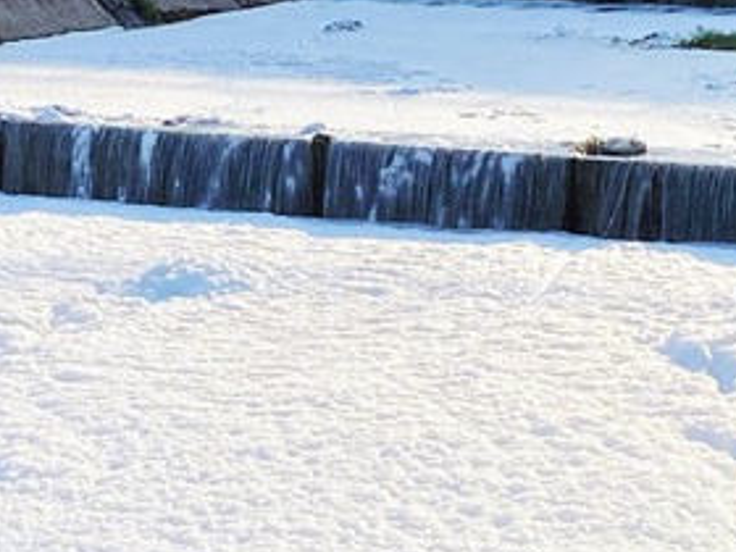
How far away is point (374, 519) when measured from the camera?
597 inches

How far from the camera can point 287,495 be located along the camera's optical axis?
615 inches

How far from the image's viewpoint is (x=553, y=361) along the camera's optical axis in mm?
17946

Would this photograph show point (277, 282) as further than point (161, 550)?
Yes

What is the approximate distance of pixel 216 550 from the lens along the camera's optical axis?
14.7 m

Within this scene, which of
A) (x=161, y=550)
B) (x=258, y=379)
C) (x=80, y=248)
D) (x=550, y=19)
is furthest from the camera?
(x=550, y=19)

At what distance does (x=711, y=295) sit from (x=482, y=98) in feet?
22.4

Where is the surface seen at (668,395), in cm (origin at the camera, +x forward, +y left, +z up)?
(1724, -193, -76)

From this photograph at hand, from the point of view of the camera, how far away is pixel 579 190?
2171 cm

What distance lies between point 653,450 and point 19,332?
5070 millimetres

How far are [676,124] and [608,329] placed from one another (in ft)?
18.7

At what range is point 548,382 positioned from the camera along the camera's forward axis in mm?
17493

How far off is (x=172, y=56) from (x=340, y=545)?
15068mm

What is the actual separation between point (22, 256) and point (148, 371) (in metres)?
3.39

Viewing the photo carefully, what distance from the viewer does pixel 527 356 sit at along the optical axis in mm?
18107

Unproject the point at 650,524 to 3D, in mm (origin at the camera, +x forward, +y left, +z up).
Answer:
(14954, -1567, -1378)

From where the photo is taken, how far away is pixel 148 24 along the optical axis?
3236 cm

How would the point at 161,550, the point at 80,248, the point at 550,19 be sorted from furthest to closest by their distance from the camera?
1. the point at 550,19
2. the point at 80,248
3. the point at 161,550

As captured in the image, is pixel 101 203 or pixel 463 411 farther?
pixel 101 203

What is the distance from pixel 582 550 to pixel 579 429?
2038mm

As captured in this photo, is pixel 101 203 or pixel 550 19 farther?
pixel 550 19

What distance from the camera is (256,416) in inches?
672

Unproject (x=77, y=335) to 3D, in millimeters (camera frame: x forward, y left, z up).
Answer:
(19008, 2085, -427)
